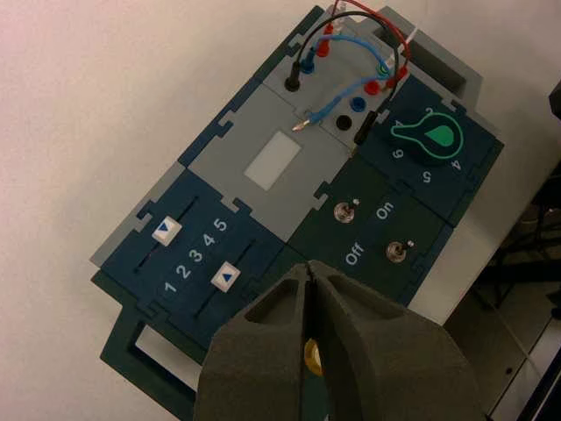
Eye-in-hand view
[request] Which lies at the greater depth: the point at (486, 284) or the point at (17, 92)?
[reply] The point at (486, 284)
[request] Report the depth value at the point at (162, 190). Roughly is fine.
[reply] ~298 millimetres
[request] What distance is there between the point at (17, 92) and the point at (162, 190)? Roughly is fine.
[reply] ~223 millimetres
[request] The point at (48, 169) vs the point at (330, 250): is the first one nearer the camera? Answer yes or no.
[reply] No
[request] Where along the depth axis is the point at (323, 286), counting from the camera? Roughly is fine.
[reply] ~113 millimetres
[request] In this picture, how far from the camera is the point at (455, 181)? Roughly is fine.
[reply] ~333 millimetres
